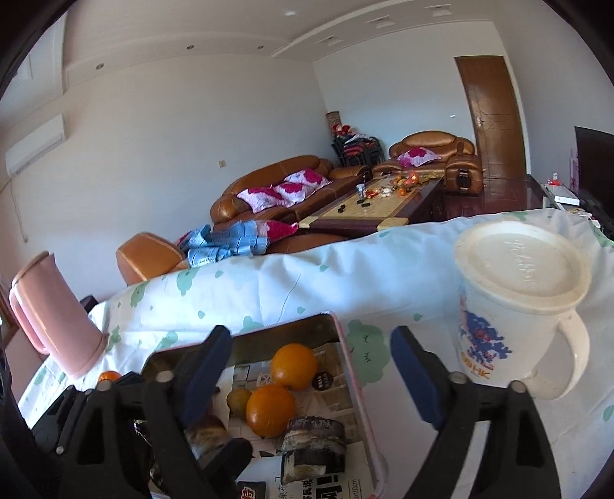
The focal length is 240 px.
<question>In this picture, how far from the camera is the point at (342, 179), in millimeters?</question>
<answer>3069 millimeters.</answer>
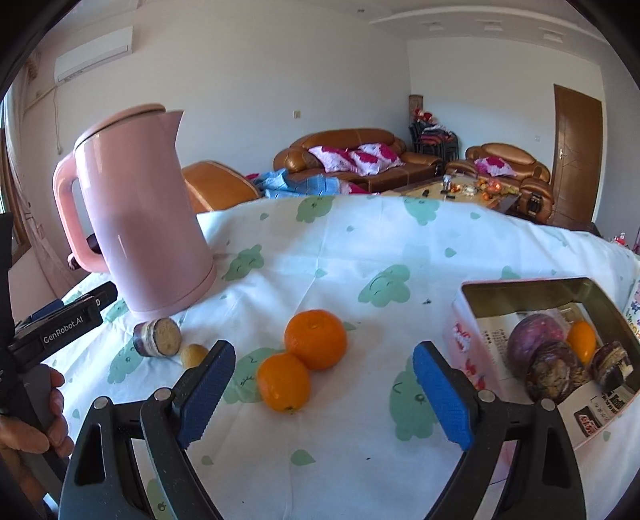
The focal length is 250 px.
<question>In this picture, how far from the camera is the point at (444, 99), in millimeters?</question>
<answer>2987 millimeters.</answer>
